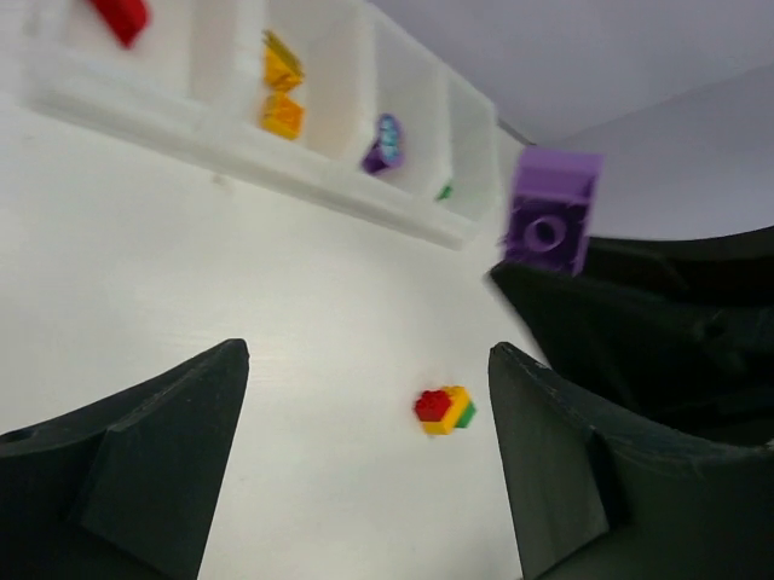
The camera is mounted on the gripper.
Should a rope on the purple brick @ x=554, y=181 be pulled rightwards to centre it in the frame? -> No
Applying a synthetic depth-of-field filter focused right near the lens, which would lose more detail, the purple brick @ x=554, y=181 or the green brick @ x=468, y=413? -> The green brick
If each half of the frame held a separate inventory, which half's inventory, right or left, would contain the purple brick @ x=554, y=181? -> Right
